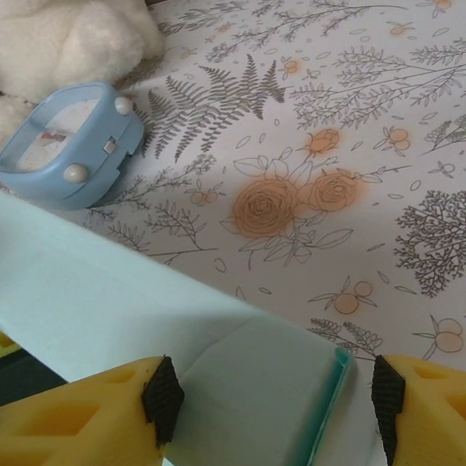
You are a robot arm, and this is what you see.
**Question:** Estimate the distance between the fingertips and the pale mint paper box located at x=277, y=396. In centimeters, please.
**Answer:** 0.9cm.

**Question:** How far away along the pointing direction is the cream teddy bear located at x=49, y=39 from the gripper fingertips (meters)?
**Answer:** The cream teddy bear located at x=49, y=39: 0.249m.

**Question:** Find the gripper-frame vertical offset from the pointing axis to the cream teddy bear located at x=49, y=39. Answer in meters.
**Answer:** It's 0.076m up in the gripper's frame.

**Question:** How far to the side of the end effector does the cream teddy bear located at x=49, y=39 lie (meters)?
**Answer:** That's 0.163m to the left.

